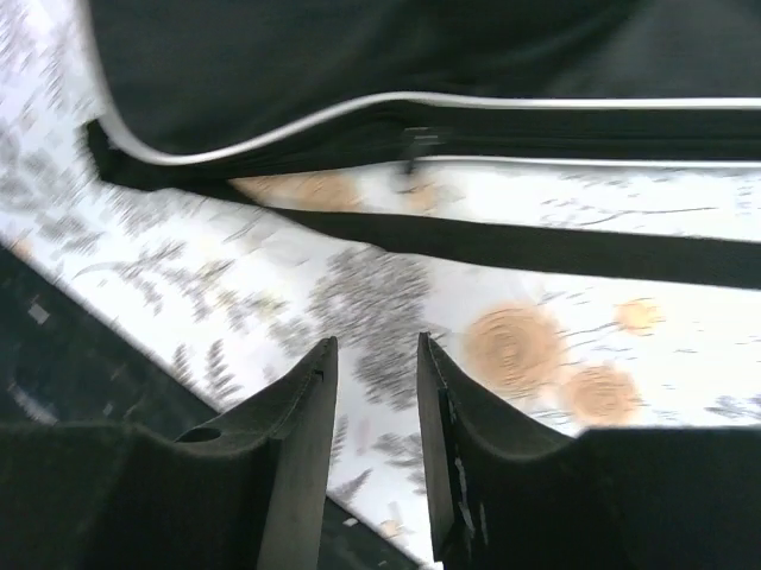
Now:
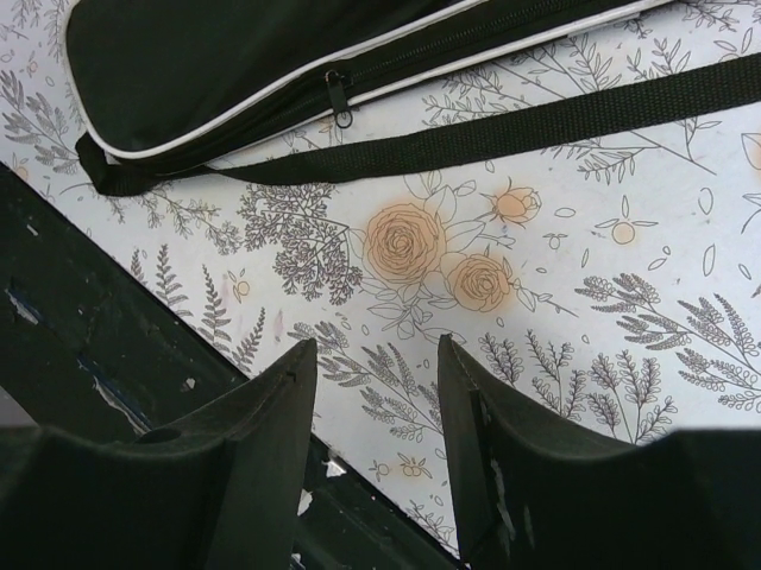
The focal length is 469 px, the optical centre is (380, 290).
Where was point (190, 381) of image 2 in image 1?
hidden
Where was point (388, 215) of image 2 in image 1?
[494, 318]
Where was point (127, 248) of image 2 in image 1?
[168, 343]
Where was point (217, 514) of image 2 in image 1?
on the gripper
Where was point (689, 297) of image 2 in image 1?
out of view
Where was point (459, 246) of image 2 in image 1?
[576, 358]
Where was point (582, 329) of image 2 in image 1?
hidden
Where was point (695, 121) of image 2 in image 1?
out of view
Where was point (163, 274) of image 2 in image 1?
[216, 375]
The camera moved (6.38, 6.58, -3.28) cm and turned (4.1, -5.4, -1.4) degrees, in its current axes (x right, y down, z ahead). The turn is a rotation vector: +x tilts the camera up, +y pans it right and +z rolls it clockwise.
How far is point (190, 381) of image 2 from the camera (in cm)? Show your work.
Same point in image 1: hidden, so can't triangulate
Depth: about 26.6 cm
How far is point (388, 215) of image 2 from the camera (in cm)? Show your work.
Same point in image 1: (494, 318)
Lens distortion: small
Corrected for the turn = (494, 318) rotated by (-4.1, 5.4, 1.4) degrees = (542, 357)
Shift in x = 542 - 388 = 154 px
Pixels from centre = 542 - 380 = 162 px
Depth = (focal length * move right - pixels from centre * move ahead) / shift = (469 * 6.38 - 162 * (-3.28)) / 154 = (2992.22 - (-531.36)) / 154 = 3523.58 / 154 = 22.9 cm
